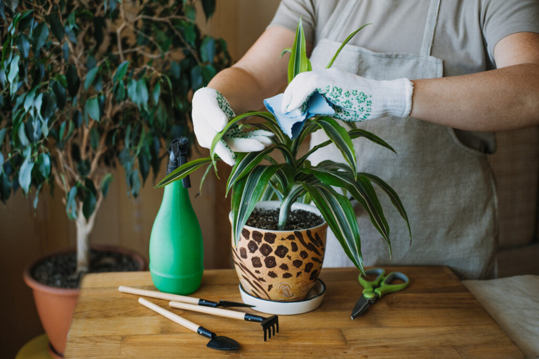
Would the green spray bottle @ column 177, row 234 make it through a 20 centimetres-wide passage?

Yes.

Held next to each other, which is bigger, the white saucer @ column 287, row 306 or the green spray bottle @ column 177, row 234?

green spray bottle

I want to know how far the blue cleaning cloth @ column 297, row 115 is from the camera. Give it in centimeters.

114.4

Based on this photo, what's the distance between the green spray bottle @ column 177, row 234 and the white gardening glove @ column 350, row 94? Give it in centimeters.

38.6

